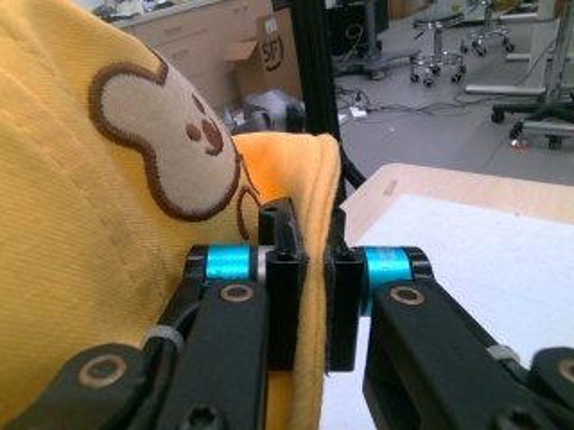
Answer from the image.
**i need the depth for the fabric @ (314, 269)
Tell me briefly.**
Depth: 0.087 meters.

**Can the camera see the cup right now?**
No

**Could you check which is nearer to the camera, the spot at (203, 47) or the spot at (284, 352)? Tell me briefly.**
the spot at (284, 352)

